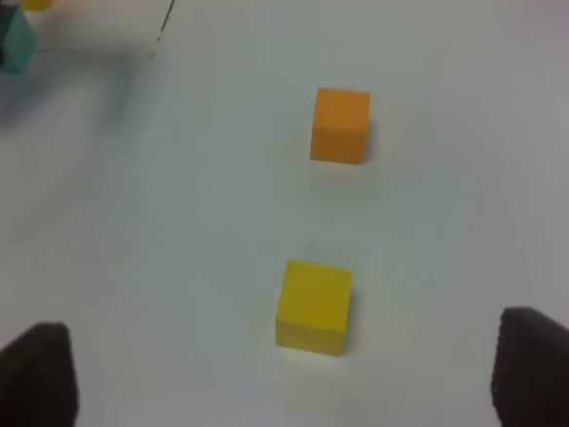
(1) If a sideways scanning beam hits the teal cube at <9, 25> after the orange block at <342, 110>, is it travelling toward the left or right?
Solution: Left
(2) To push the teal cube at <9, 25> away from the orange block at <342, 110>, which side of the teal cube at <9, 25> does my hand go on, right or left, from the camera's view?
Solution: Right
